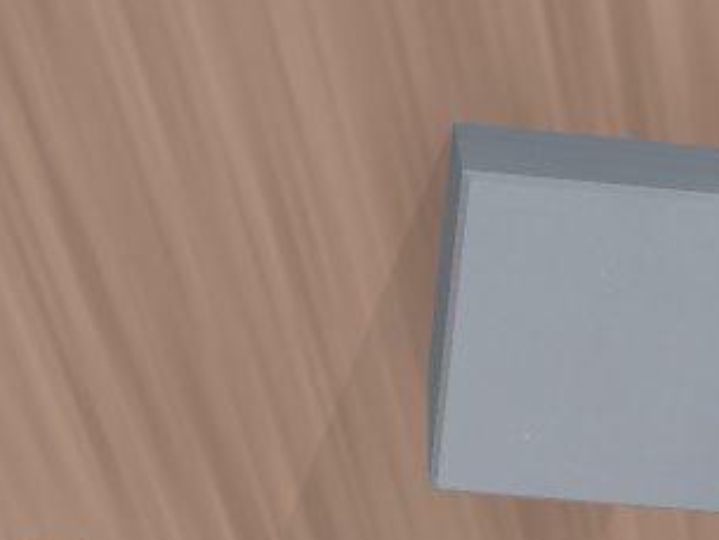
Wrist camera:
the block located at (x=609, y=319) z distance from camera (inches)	4.8
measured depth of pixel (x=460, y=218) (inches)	4.7
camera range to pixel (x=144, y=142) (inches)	6.4
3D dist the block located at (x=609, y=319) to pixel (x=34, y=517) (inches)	4.6
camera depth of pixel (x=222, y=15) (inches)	6.2
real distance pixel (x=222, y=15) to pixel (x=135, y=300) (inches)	1.9
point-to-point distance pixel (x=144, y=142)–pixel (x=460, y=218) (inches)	2.5
